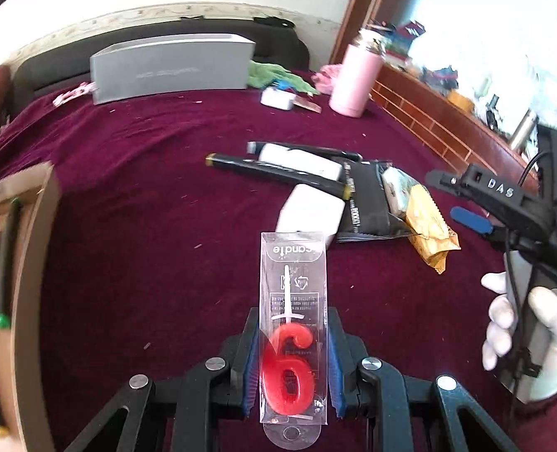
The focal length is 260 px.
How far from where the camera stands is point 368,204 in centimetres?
21.2

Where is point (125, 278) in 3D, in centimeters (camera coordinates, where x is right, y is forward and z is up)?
(-10.5, 14.9, -3.3)

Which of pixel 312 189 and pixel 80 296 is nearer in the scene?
pixel 80 296

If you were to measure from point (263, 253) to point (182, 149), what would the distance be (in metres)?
0.20

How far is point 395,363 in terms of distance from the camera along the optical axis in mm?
143

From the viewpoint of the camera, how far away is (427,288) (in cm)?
19.6

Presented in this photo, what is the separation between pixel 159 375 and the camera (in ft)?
0.37

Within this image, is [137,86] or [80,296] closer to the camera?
[80,296]

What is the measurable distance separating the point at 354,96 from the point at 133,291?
44.6cm

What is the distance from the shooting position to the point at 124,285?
0.15 m

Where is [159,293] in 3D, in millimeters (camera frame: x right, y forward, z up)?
(-78, 148, -42)

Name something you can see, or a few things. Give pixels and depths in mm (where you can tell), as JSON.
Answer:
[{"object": "candle pack", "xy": [292, 328], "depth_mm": 96}, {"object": "box", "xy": [36, 236]}, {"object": "worktop", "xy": [165, 203], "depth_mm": 203}]

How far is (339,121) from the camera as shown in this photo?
40.4 centimetres

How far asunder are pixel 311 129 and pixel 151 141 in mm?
221

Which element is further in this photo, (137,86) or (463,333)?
(137,86)

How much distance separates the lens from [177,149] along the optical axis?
0.26m

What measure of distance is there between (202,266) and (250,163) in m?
0.11

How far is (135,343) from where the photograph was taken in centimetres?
12.2
